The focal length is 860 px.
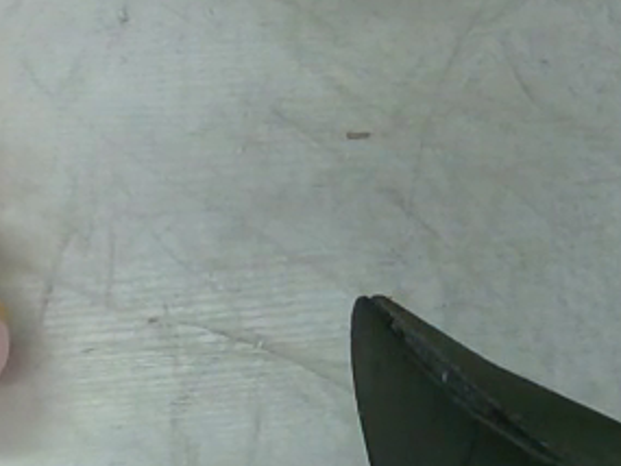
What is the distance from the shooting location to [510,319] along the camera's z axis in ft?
1.235

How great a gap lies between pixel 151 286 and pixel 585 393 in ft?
0.600

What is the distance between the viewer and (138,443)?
35.0 centimetres

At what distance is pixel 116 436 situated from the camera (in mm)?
350

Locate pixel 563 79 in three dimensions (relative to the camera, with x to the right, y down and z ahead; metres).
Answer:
(0.111, -0.069, 0.406)

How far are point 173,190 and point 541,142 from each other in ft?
0.536

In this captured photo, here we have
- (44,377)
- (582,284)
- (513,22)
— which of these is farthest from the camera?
(513,22)

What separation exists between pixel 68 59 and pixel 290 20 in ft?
0.349

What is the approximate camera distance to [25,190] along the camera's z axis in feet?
1.225

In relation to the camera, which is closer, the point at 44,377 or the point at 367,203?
the point at 44,377

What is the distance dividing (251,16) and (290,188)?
8.7 centimetres

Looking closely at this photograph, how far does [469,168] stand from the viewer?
1.287 feet

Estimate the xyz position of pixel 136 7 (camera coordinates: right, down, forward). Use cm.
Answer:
(-8.3, -10.8, 40.1)

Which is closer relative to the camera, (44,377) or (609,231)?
(44,377)

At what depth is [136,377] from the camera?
357 millimetres

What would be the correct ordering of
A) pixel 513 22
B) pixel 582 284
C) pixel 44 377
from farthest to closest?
pixel 513 22 > pixel 582 284 > pixel 44 377

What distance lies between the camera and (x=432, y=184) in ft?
1.277

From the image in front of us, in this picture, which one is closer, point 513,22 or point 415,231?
point 415,231

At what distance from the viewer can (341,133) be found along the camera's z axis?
392mm

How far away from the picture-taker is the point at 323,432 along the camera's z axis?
0.358 metres

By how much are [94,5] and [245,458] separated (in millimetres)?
221

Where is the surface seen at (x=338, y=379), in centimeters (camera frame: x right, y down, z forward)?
(1.0, 6.1, 36.4)
